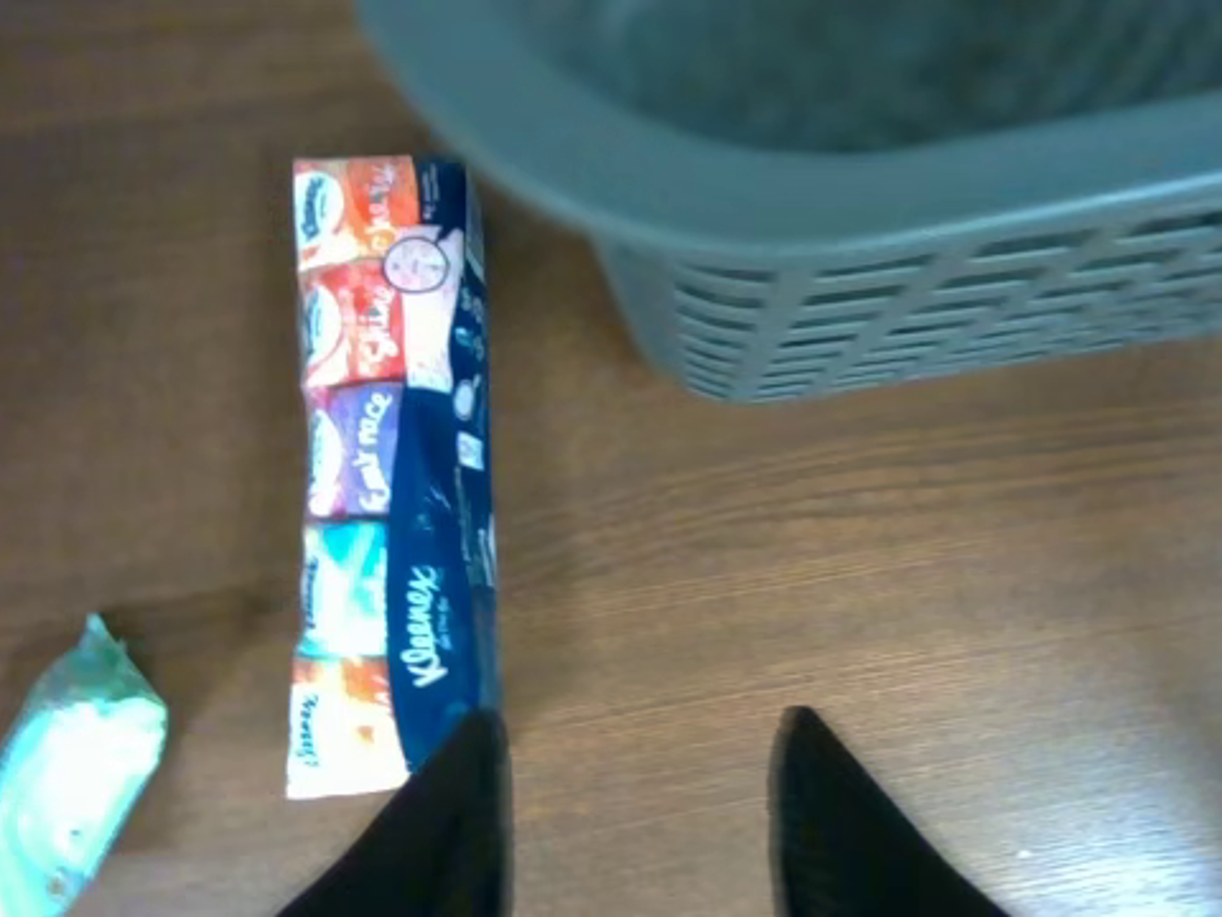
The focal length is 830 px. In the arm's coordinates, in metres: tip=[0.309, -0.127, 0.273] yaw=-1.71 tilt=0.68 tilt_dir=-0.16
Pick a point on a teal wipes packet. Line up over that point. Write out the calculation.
Teal wipes packet: pixel (31, 824)
Where the gripper would land: (663, 675)
Gap right in the picture ≈ -0.249 m
Gap up in the picture ≈ -0.058 m
Picture right, in the arm's axes = (cos(yaw), sin(yaw)) = (cos(-1.71), sin(-1.71)) = (-0.139, -0.990)
Picture up, in the arm's axes = (-sin(yaw), cos(yaw)) = (0.990, -0.139)
Move = gap right · picture right + gap up · picture up = -0.249 · (-0.139, -0.990) + (-0.058) · (0.990, -0.139) = (-0.023, 0.255) m
Target = tip + move = (0.309, -0.127) + (-0.023, 0.255) = (0.286, 0.128) m
Distance to move = √((-0.023)² + 0.255²) = 0.256 m
Lined up already (within 0.02 m)? 0.256 ≥ 0.02, so no
